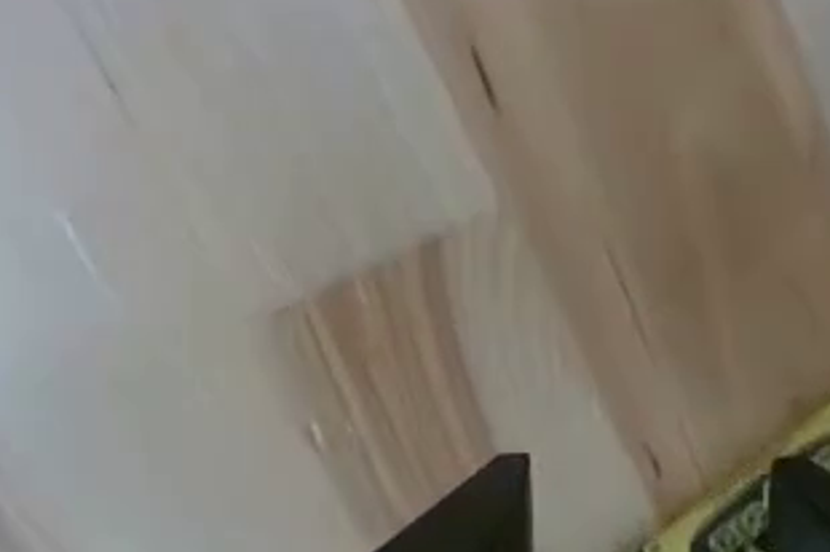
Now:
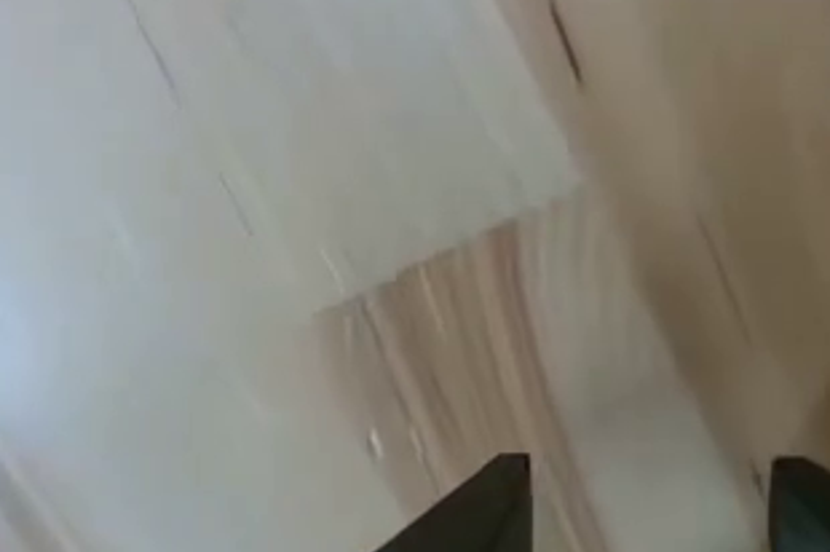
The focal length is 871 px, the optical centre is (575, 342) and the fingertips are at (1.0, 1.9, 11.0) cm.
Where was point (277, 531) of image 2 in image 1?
[226, 517]
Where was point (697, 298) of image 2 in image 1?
[601, 307]
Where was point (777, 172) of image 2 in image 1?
[669, 196]
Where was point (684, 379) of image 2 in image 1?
[590, 377]
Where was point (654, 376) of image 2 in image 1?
[564, 375]
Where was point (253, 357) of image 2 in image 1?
[201, 355]
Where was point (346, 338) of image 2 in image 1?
[290, 339]
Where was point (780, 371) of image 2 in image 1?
[673, 368]
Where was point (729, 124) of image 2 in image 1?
[627, 153]
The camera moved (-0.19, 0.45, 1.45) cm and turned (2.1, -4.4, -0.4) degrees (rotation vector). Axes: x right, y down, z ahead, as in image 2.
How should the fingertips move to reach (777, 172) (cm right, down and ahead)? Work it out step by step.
Match in image 1: (669, 196)
Lens distortion: small
With the camera's turn undone = (669, 196) rotated by (-2.1, 4.4, 0.4) degrees = (738, 228)
Disparity in y = 228 - 172 = 56 px
Pixels from centre = 228 - 342 = -114 px
Depth = (focal length × move down - pixels from centre × move ahead) / disparity = (871 × 0.45 - (-114) × 1.45) / 56 = (391.95 - (-165.3)) / 56 = 557.25 / 56 = 10.0 cm
Right of the camera = (x - centre x) × depth / focal length = (777 - 575) × 10.0 / 871 = 2.3 cm
Down from the camera = (y - centre y) × depth / focal length = (172 - 342) × 10.0 / 871 = -2.0 cm
From the fingertips = (right, down, depth) - fingertips = (2.3, -2.0, 10.0) - (1.0, 1.9, 11.0) = (1.3, -3.9, -1.0) cm
Would closing now pinch that exact spot? no
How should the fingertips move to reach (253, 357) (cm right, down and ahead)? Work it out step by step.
Match in image 1: (201, 355)
Lens distortion: small
With the camera's turn undone = (201, 355) rotated by (-2.1, 4.4, 0.4) degrees = (277, 384)
Disparity in y = 384 - 357 = 27 px
Pixels from centre = 384 - 342 = 42 px
Depth = (focal length × move down - pixels from centre × move ahead) / disparity = (871 × 0.45 - 42 × 1.45) / 27 = (391.95 - 60.9) / 27 = 331.05 / 27 = 12.3 cm
Right of the camera = (x - centre x) × depth / focal length = (253 - 575) × 12.3 / 871 = -4.5 cm
Down from the camera = (y - centre y) × depth / focal length = (357 - 342) × 12.3 / 871 = 0.2 cm
From the fingertips = (right, down, depth) - fingertips = (-4.5, 0.2, 12.3) - (1.0, 1.9, 11.0) = (-5.5, -1.7, 1.3) cm
Would closing now pinch that exact spot? no
